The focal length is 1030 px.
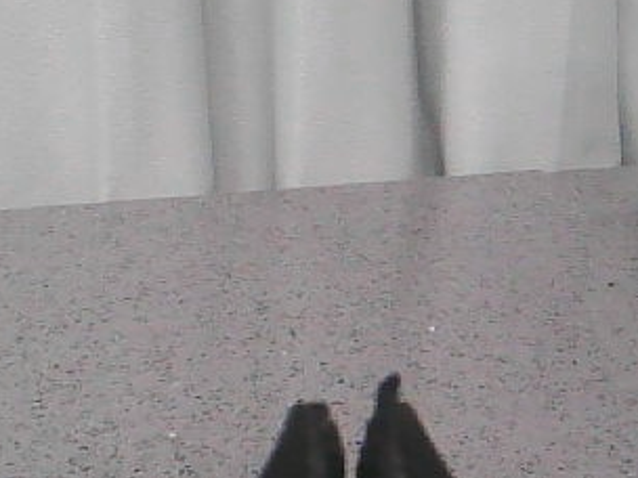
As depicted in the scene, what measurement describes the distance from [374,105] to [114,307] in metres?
0.23

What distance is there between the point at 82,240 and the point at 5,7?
143 mm

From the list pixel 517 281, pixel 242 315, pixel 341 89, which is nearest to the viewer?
pixel 242 315

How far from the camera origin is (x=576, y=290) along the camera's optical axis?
1.695ft

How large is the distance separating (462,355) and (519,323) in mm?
42

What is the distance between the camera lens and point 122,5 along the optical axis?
56.0cm

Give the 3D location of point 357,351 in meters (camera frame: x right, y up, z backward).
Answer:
(0.017, -0.049, -0.457)

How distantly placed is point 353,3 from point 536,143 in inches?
6.25

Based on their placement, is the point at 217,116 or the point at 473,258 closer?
the point at 473,258

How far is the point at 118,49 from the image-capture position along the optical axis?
0.57 meters

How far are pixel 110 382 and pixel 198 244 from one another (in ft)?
0.47

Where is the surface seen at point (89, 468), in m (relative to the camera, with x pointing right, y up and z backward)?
(-0.081, -0.081, -0.377)

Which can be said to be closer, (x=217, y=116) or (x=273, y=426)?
(x=273, y=426)

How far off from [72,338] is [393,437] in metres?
0.38

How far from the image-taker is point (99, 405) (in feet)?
1.36

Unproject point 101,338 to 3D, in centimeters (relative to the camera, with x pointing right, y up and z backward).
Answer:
(-9.6, -4.4, -46.3)

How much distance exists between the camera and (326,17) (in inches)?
23.97

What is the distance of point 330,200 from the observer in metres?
0.62

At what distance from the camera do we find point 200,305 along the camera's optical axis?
1.625 feet

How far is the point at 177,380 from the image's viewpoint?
0.43 metres

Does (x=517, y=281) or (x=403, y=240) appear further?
(x=403, y=240)

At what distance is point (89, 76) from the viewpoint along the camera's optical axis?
0.59 metres

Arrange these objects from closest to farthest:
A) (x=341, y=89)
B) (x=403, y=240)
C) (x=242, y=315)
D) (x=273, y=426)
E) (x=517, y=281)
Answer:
1. (x=273, y=426)
2. (x=242, y=315)
3. (x=517, y=281)
4. (x=403, y=240)
5. (x=341, y=89)
